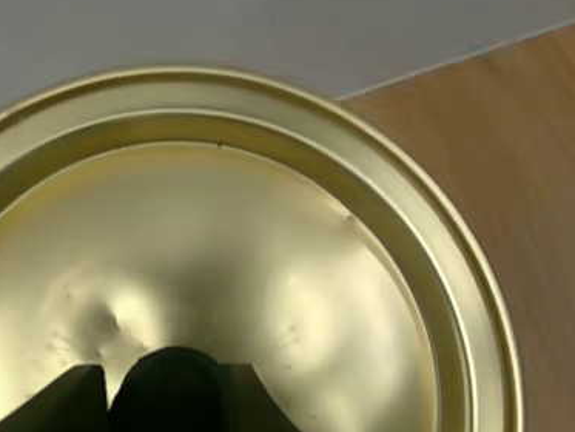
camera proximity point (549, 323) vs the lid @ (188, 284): the lid @ (188, 284)
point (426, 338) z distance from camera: 15.3 cm
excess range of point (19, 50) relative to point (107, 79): 10.4 cm
